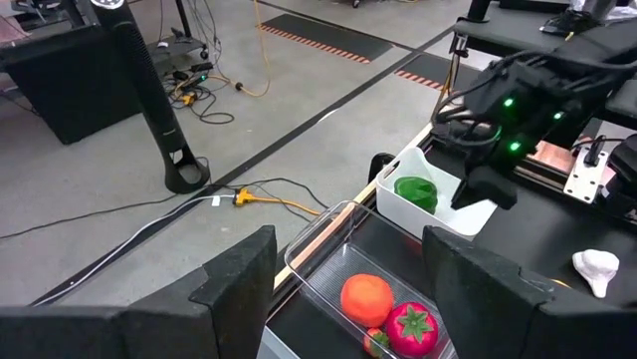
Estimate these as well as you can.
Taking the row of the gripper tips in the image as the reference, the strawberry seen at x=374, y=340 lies below it.
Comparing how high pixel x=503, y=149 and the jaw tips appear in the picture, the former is higher.
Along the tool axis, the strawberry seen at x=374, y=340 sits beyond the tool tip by 0.240 m.
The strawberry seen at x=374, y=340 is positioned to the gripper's right.
